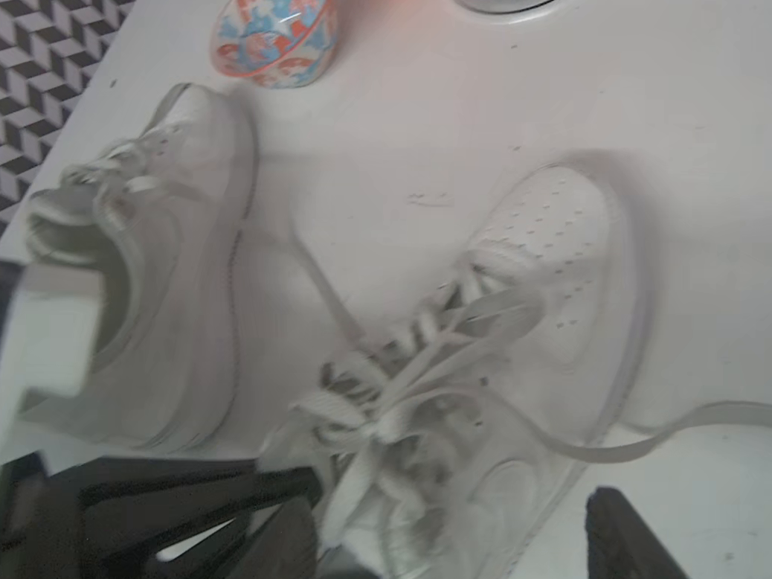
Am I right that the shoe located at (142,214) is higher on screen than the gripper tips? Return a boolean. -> True
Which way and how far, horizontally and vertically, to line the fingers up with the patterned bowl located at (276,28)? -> 0.124 metres left, 0.037 metres up
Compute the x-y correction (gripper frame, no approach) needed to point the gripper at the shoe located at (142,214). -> 0.166 metres left, 0.042 metres down
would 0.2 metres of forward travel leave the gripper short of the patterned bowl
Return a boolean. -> True
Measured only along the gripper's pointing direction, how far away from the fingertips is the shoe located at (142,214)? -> 0.214 metres
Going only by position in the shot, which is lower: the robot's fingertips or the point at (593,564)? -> The point at (593,564)
